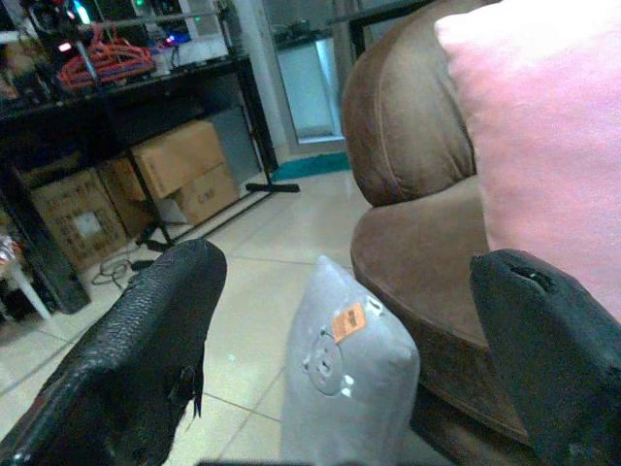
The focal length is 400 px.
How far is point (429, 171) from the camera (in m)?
0.71
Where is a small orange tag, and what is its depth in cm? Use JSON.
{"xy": [350, 320], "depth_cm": 49.7}
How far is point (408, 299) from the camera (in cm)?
50.8
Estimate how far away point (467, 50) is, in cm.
35.6
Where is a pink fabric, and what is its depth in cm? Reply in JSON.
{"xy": [536, 63], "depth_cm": 31.2}
